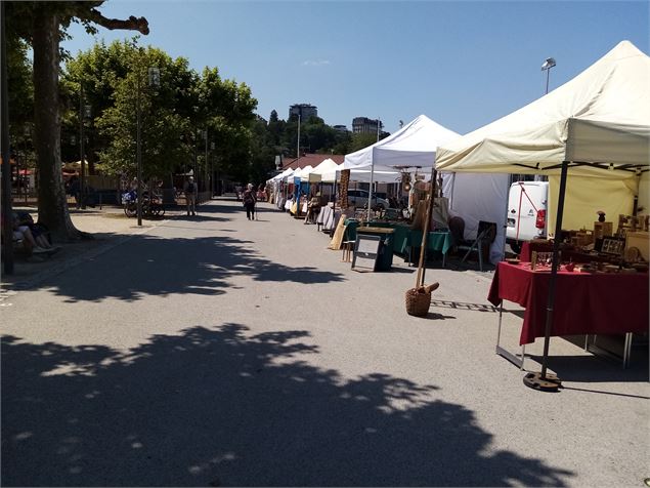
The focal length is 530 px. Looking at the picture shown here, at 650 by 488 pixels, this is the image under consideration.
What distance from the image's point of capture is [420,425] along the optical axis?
3.97 metres

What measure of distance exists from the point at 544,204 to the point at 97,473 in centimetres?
1322

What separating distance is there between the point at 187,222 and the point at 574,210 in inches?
677

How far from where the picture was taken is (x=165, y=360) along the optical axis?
522 centimetres

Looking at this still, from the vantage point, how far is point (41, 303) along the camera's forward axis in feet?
24.0

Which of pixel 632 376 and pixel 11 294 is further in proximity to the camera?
pixel 11 294

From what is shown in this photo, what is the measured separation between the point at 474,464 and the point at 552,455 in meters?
0.61

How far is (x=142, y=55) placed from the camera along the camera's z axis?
24.0 meters

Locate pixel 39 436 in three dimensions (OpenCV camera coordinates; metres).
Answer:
(-1.92, 1.29, 3.58)

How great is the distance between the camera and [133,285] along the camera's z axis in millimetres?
8812

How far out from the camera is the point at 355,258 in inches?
465

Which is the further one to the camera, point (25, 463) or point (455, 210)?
point (455, 210)

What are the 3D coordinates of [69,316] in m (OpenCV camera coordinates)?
(-3.23, 0.91, 6.71)

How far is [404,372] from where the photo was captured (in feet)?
16.8

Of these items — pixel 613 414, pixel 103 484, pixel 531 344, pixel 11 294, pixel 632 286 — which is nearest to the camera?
pixel 103 484

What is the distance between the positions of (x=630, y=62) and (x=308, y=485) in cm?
562

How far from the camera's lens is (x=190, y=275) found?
10.1 meters

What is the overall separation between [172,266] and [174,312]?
13.4ft

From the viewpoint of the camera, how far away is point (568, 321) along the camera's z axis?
5.25 metres

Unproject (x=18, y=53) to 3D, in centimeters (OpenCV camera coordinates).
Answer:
(-902, -560, 1568)

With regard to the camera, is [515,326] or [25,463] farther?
[515,326]

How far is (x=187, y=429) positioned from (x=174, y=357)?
5.37ft

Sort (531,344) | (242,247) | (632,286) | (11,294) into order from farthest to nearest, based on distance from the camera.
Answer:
(242,247), (11,294), (531,344), (632,286)
